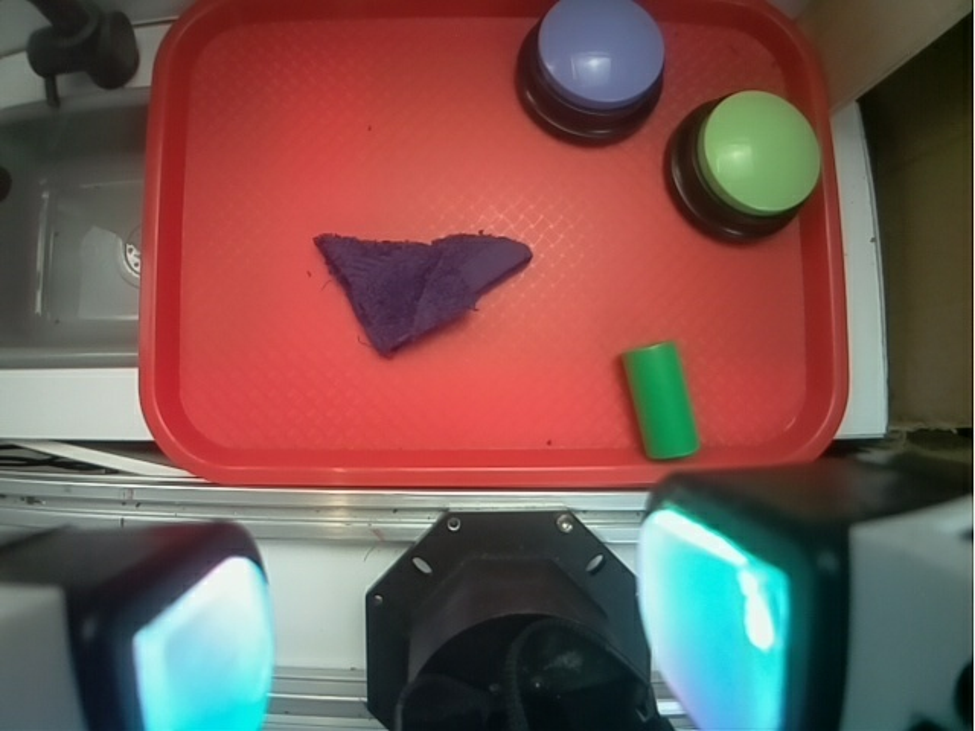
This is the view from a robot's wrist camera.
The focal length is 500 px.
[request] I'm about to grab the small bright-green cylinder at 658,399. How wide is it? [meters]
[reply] 0.029
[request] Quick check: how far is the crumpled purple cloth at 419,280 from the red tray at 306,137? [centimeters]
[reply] 11.7
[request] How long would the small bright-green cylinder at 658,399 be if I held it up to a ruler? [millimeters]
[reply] 63
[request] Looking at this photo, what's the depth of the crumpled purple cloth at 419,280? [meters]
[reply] 0.269
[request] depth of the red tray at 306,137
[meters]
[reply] 0.293
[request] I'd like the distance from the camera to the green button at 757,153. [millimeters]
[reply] 258
